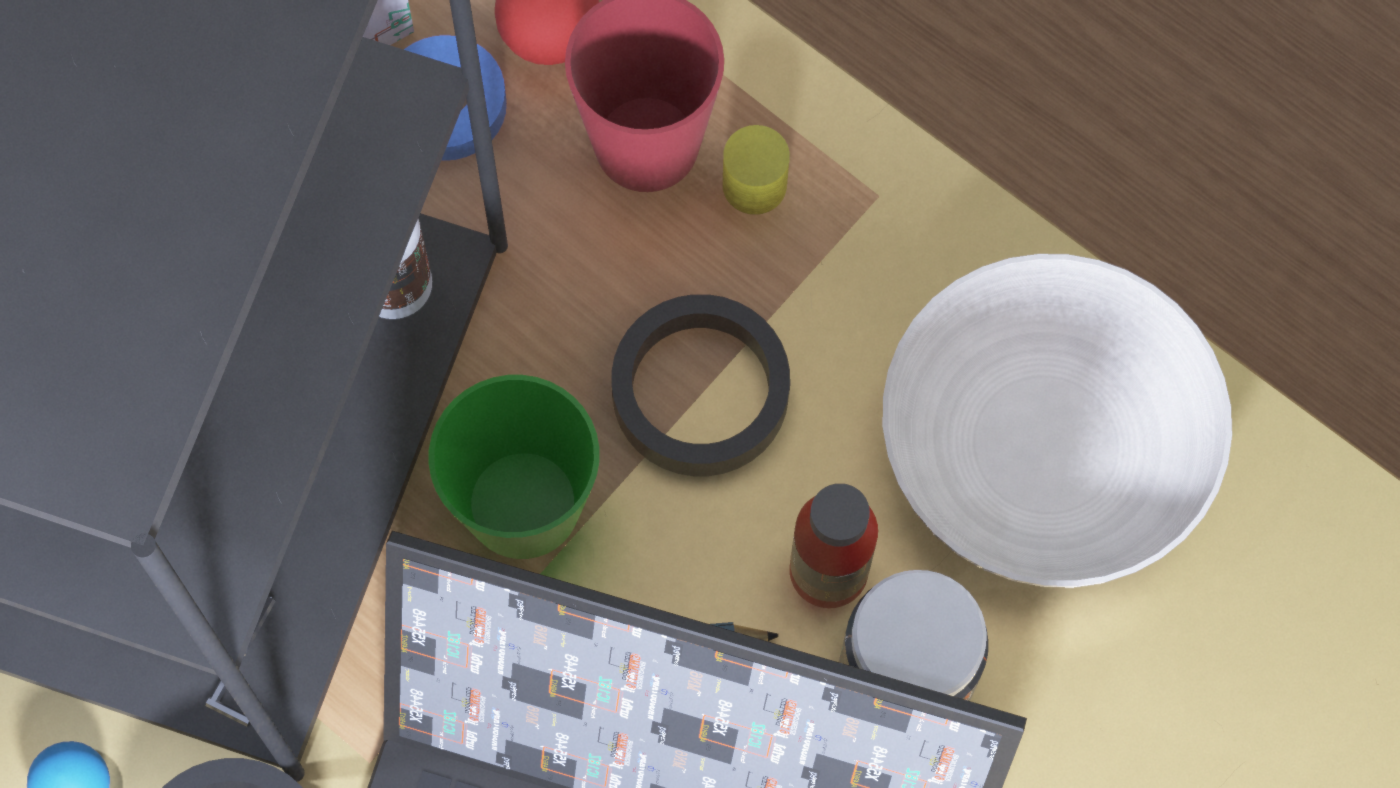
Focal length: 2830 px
Operator: From where the camera stands, is the spot at pixel (96, 137) or the bottle seen at (833, 546) closer?
Robot: The spot at pixel (96, 137)
Operator: From where the camera stands, is the cup seen at (645, 87) or the spot at pixel (141, 622) closer?
Robot: The spot at pixel (141, 622)
Operator: From where the camera stands, is the spot at pixel (203, 180) or the bowl seen at (1056, 420) closer?
Robot: The spot at pixel (203, 180)
Operator: From where the camera stands, is the spot at pixel (1089, 111) or the spot at pixel (199, 30) closer?
Robot: The spot at pixel (199, 30)
Operator: Tell me the distance from the camera to the spot at pixel (1272, 645). Give it in cm.
Robot: 153 centimeters
Operator: How far is the spot at pixel (999, 558) from where the picture was taken, in cm?
Robot: 152 centimeters
